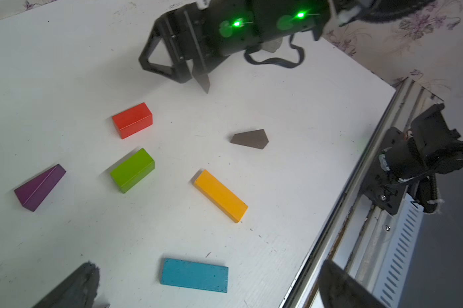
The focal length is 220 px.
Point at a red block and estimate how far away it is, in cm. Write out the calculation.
Position in the image: (133, 119)
Endpoints: (116, 128), (150, 112)
Size in pixels = sqrt((150 - 116)**2 + (128 - 112)**2) = 38 px
Actual size ~ 6.0 cm
Distance = focal length * actual size / size in pixels = 220 * 6.0 / 38 = 34.7 cm
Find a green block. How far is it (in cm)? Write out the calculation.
Position in the image: (129, 173)
Endpoints: (125, 160), (141, 179)
Size in pixels = sqrt((141 - 125)**2 + (179 - 160)**2) = 25 px
Actual size ~ 3.6 cm
Distance = focal length * actual size / size in pixels = 220 * 3.6 / 25 = 31.7 cm
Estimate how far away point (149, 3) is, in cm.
55.7
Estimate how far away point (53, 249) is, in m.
0.29
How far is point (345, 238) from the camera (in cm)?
38.0
